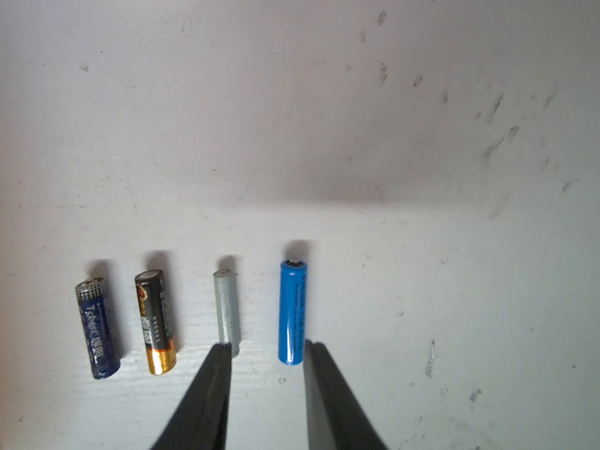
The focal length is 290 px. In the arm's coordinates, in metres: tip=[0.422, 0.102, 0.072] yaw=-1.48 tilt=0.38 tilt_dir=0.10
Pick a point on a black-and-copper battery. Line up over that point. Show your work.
Black-and-copper battery: at (161, 353)
Spot straight below the gripper: (265, 285)
Offset right in the image ~ -0.054 m
Offset up in the image ~ -0.030 m
Image right, in the arm's axes = (cos(yaw), sin(yaw)) = (cos(-1.48), sin(-1.48)) = (0.091, -0.996)
Image up, in the arm's axes = (-sin(yaw), cos(yaw)) = (0.996, 0.091)
Move = offset right * image right + offset up * image up = -0.054 * (0.091, -0.996) + (-0.030) * (0.996, 0.091) = (-0.035, 0.051) m
Target = tip + move = (0.422, 0.102) + (-0.035, 0.051) = (0.387, 0.153) m
Distance to move = sqrt((-0.035)**2 + 0.051**2) = 0.062 m
Lined up before the move (within 0.02 m)? 0.062 >= 0.02, so no
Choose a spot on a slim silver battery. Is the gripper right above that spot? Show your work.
Slim silver battery: at (223, 277)
Spot straight below the gripper: (265, 285)
Offset right in the image ~ -0.021 m
Offset up in the image ~ 0.007 m
Image right, in the arm's axes = (cos(yaw), sin(yaw)) = (cos(-1.48), sin(-1.48)) = (0.091, -0.996)
Image up, in the arm's axes = (-sin(yaw), cos(yaw)) = (0.996, 0.091)
Move = offset right * image right + offset up * image up = -0.021 * (0.091, -0.996) + 0.007 * (0.996, 0.091) = (0.005, 0.022) m
Target = tip + move = (0.422, 0.102) + (0.005, 0.022) = (0.427, 0.124) m
Distance to move = sqrt(0.005**2 + 0.022**2) = 0.023 m
Lined up (within 0.02 m)? 0.023 >= 0.02, so no
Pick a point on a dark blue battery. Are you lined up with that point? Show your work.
Dark blue battery: at (90, 291)
Spot straight below the gripper: (265, 285)
Offset right in the image ~ -0.089 m
Offset up in the image ~ 0.000 m
Image right, in the arm's axes = (cos(yaw), sin(yaw)) = (cos(-1.48), sin(-1.48)) = (0.091, -0.996)
Image up, in the arm's axes = (-sin(yaw), cos(yaw)) = (0.996, 0.091)
Move = offset right * image right + offset up * image up = -0.089 * (0.091, -0.996) + 0.000 * (0.996, 0.091) = (-0.008, 0.089) m
Target = tip + move = (0.422, 0.102) + (-0.008, 0.089) = (0.414, 0.191) m
Distance to move = sqrt((-0.008)**2 + 0.089**2) = 0.089 m
Lined up (within 0.02 m)? 0.089 >= 0.02, so no
